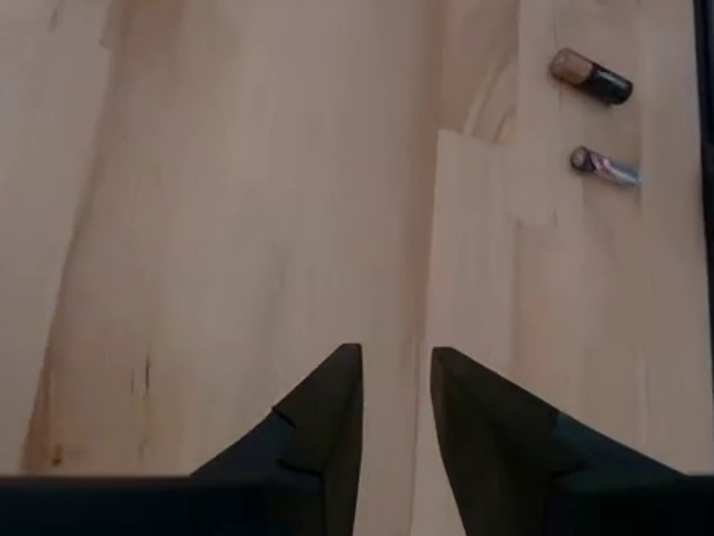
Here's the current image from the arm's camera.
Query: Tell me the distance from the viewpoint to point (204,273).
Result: That's 187 millimetres.
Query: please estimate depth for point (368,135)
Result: It's roughly 227 millimetres from the lens.
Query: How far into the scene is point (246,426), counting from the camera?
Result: It's about 184 millimetres away.
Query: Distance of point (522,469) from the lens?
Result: About 64 millimetres.
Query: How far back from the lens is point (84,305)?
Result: It's roughly 168 millimetres from the lens.
